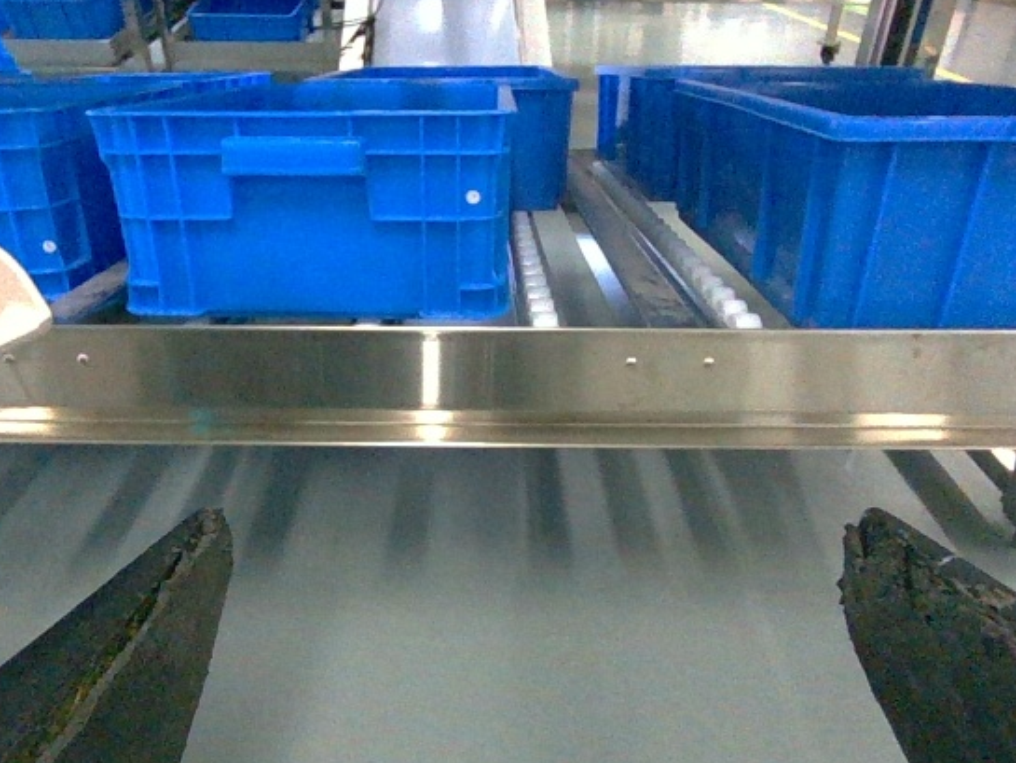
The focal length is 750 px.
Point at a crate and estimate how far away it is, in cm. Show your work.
Pixel: (310, 198)
Edge pixels: (117, 197), (507, 200)
Span in the image = sqrt((507 - 117)**2 + (200 - 197)**2) = 390 px
True span ~ 29.4 cm
Depth = focal length * true span / span in the image = 750 * 29.4 / 390 = 56.5 cm
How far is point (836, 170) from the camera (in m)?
0.541
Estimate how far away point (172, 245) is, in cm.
57.6
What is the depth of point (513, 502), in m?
1.069
